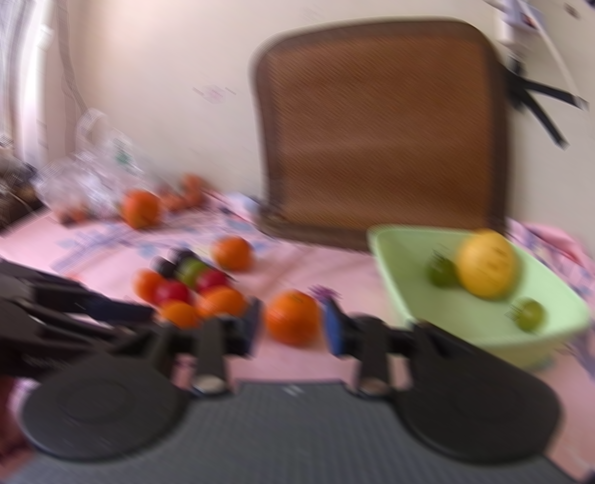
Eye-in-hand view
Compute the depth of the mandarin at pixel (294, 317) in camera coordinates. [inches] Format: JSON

{"value_in": 7.1}

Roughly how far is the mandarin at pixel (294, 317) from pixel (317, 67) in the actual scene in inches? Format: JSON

{"value_in": 14.0}

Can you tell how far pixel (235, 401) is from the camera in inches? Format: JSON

{"value_in": 1.9}

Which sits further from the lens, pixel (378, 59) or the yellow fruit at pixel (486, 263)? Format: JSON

{"value": "pixel (378, 59)"}

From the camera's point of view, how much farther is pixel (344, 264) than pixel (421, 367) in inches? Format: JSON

{"value_in": 9.3}

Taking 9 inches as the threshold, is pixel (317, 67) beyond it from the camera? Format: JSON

{"value": true}

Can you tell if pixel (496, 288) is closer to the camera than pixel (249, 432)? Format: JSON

{"value": false}

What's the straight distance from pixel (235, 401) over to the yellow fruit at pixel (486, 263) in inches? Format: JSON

{"value_in": 9.7}

